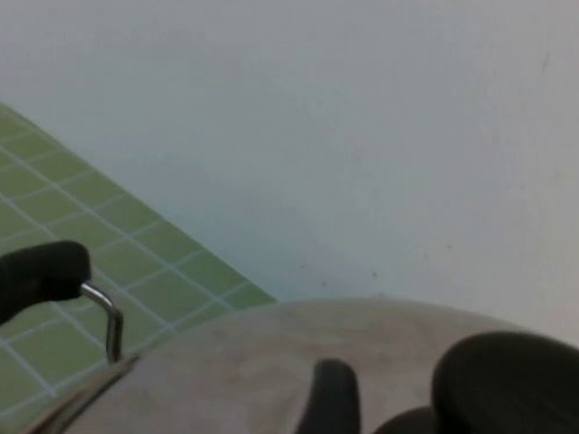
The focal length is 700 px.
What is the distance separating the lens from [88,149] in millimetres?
611

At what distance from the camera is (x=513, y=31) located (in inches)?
12.30

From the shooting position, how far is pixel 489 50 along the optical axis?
323mm

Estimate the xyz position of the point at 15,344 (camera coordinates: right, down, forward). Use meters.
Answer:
(-0.160, 0.075, 0.409)

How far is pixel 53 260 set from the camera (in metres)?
0.216

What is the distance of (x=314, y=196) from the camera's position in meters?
0.438

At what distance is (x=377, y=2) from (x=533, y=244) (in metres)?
0.142

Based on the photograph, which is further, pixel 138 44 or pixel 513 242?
pixel 138 44

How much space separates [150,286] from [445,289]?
0.665 feet

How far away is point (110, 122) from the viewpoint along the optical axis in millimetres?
575

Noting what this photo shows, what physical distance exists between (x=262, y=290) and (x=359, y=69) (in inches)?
7.27

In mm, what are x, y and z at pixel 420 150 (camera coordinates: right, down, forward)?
(69, -35, 369)

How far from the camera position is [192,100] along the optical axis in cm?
48.7

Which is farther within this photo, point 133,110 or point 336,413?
point 133,110

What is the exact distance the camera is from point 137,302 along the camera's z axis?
0.462m

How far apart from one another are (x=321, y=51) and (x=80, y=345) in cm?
22.3

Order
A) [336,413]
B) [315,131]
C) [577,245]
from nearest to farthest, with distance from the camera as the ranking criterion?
[336,413], [577,245], [315,131]
